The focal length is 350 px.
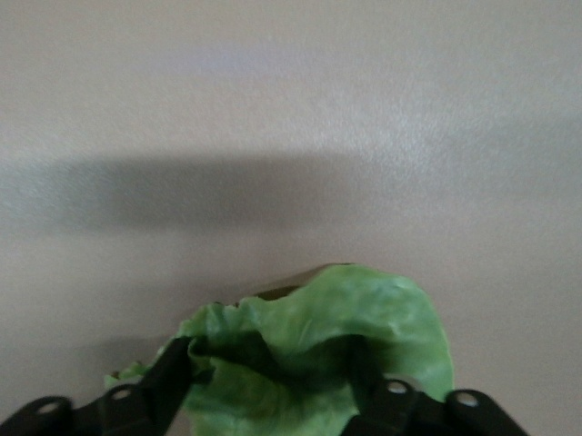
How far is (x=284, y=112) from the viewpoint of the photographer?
0.440 ft

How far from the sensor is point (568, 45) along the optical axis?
130 mm

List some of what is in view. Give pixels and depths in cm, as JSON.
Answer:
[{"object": "crumpled lettuce", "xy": [318, 345], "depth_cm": 12.6}]

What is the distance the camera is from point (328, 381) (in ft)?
0.432

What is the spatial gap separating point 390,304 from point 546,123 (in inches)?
3.65

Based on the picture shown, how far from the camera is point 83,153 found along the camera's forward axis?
137 mm

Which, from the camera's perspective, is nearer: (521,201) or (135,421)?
(135,421)

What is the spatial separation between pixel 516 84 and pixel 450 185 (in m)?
0.045

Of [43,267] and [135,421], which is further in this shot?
[43,267]

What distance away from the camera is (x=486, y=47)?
130 millimetres

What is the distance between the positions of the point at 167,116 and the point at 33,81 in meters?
0.053

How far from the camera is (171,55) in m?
0.131

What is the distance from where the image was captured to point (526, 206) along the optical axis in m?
0.139

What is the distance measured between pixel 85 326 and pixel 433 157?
15.8cm

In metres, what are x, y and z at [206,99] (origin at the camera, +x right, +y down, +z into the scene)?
(-0.033, -0.046, 0.134)

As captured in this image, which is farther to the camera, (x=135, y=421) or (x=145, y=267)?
(x=145, y=267)

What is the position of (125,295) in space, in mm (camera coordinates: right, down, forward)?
(-70, 32, 145)

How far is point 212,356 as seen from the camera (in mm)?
131
